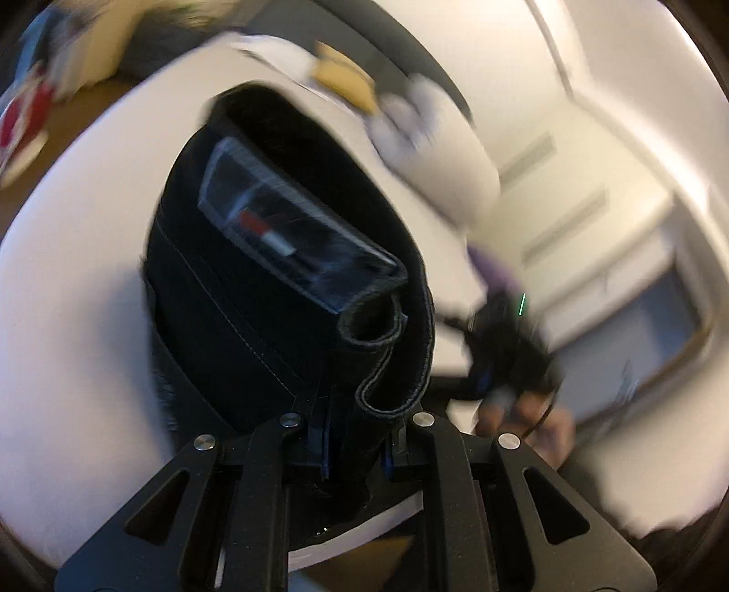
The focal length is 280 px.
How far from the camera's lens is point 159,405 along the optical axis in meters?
0.168

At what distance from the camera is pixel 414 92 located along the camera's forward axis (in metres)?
1.130

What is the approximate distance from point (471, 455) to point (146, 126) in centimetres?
53.9

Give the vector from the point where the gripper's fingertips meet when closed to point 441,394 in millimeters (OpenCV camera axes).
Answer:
(60, 35, 57)

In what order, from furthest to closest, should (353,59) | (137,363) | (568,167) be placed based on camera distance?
(568,167) > (353,59) > (137,363)

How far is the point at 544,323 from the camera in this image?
89.37 inches

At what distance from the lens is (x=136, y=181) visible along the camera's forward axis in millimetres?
243

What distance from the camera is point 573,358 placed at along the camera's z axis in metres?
2.036

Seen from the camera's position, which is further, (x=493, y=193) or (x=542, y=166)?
(x=542, y=166)

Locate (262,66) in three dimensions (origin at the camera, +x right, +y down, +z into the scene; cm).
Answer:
(-46.7, -113.4, 96.4)

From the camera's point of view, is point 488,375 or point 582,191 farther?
point 582,191

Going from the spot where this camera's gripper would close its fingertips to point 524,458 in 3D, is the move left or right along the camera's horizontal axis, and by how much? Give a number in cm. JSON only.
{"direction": "right", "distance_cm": 4.4}

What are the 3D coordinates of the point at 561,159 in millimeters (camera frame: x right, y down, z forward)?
(2221, -1516, 2185)

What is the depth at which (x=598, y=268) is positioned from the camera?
185.4cm

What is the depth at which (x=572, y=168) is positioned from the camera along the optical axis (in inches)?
81.87

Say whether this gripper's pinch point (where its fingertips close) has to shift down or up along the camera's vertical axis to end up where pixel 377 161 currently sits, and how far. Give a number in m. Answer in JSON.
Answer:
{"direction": "up", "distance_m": 0.613}

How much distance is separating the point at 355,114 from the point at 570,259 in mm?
2223

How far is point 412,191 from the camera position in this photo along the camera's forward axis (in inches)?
46.87

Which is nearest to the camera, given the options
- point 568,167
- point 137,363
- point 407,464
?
point 407,464

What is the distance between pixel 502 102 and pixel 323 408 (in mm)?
3390

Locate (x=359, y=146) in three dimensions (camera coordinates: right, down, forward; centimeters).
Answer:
(0.9, -63.8, 106.1)

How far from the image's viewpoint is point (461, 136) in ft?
3.396

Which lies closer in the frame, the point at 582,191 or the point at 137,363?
the point at 137,363

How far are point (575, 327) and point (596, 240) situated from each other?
853mm

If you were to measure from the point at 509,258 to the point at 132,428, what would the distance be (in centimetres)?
286.6

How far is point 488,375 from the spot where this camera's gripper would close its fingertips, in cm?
11.9

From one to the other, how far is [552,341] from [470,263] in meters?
1.799
